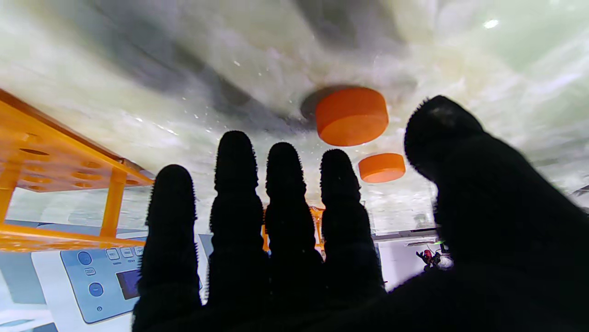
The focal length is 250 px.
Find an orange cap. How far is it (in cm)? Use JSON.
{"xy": [350, 112], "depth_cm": 10.7}
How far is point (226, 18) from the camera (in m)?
0.07
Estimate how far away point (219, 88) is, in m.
0.10
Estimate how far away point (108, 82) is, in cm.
9.8
